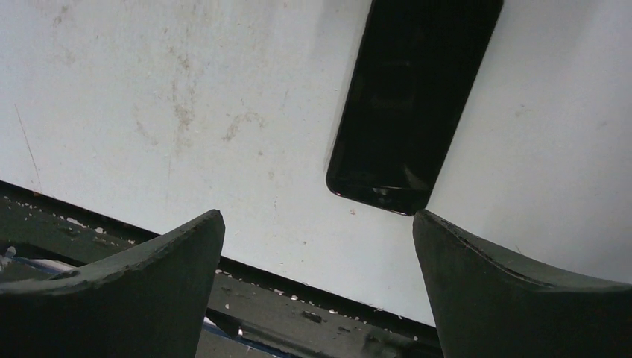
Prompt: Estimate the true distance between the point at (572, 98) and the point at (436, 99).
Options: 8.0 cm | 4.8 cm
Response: 8.0 cm

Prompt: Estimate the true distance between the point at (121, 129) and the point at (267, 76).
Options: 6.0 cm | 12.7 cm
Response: 12.7 cm

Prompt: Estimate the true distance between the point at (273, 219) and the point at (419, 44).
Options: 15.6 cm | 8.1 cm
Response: 15.6 cm

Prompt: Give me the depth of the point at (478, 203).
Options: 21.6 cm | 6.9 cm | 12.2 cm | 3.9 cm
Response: 21.6 cm

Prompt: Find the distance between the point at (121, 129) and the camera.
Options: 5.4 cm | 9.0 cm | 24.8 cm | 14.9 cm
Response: 24.8 cm

